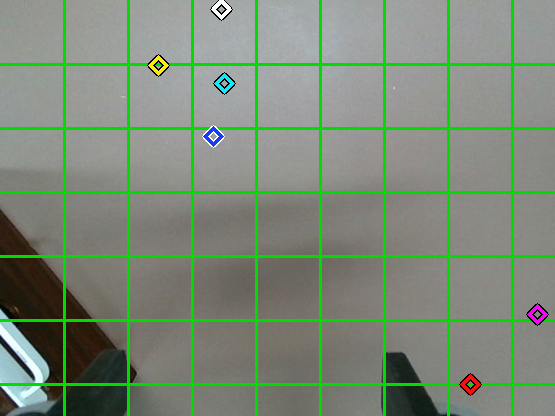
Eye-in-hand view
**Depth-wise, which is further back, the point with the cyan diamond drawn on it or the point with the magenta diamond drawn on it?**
That would be the point with the magenta diamond drawn on it.

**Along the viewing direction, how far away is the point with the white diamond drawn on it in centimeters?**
Roughly 51 cm.

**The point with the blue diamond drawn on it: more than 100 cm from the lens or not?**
No.

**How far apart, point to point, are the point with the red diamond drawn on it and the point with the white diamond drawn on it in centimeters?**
About 62 cm.

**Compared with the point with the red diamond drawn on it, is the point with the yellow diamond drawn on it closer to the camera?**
Yes.

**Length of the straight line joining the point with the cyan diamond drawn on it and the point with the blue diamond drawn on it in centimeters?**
I'd say 7 cm.

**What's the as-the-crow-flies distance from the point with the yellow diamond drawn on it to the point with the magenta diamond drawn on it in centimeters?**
Around 61 cm.

